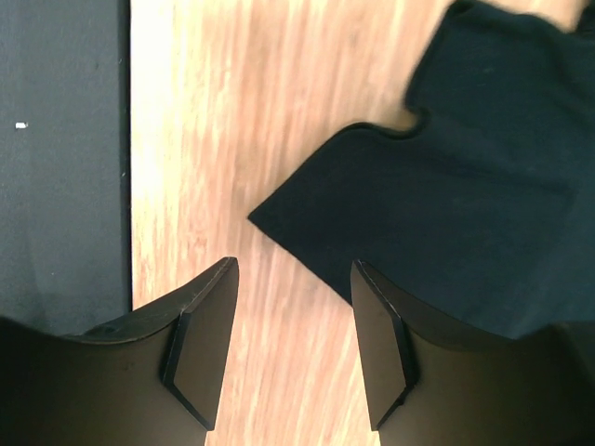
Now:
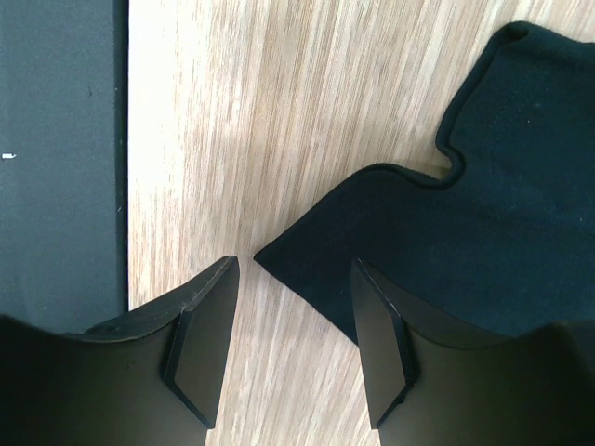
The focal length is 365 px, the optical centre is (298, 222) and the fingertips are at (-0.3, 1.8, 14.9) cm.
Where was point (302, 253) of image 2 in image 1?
[292, 211]
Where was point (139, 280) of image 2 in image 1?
[142, 242]
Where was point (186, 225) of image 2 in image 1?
[184, 189]
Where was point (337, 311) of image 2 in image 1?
[325, 267]
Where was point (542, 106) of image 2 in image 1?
[491, 71]
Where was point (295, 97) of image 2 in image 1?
[278, 66]
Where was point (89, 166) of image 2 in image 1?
[96, 133]
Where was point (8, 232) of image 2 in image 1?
[20, 199]
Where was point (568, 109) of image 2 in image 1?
[513, 73]
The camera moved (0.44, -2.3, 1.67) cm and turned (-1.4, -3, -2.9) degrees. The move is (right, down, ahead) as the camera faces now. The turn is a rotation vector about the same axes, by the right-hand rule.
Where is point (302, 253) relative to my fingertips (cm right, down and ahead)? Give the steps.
Same point in image 1: (292, 211)
Lens distortion: small
With the camera's turn undone = (292, 211) rotated by (1.4, 3, 2.9) degrees = (312, 202)
Shift in y = 202 - 253 = -51 px
Pixels from centre = 202 - 222 = -20 px
Depth = (focal length * move down - pixels from centre * move ahead) / shift = (365 * (-2.3) - (-20) * 1.67) / (-51) = (-839.5 - (-33.4)) / (-51) = -806.1 / (-51) = 15.8 cm
Right of the camera = (x - centre x) * depth / focal length = (302 - 298) * 15.8 / 365 = 0.2 cm
Down from the camera = (y - centre y) * depth / focal length = (253 - 222) * 15.8 / 365 = 1.3 cm
From the fingertips = (right, down, depth) - fingertips = (0.2, 1.3, 15.8) - (-0.3, 1.8, 14.9) = (0.5, -0.5, 0.9) cm
If I closed now, would that point be between the fingertips? maybe
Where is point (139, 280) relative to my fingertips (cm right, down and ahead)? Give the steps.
Same point in image 1: (142, 242)
Lens distortion: small
With the camera's turn undone = (142, 242) rotated by (1.4, 3, 2.9) degrees = (164, 225)
Shift in y = 225 - 280 = -55 px
Pixels from centre = 225 - 222 = 3 px
Depth = (focal length * move down - pixels from centre * move ahead) / shift = (365 * (-2.3) - 3 * 1.67) / (-55) = (-839.5 - 5.01) / (-55) = -844.51 / (-55) = 15.4 cm
Right of the camera = (x - centre x) * depth / focal length = (139 - 298) * 15.4 / 365 = -6.7 cm
Down from the camera = (y - centre y) * depth / focal length = (280 - 222) * 15.4 / 365 = 2.4 cm
From the fingertips = (right, down, depth) - fingertips = (-6.7, 2.4, 15.4) - (-0.3, 1.8, 14.9) = (-6.4, 0.6, 0.5) cm
If I closed now, would that point be between the fingertips? no
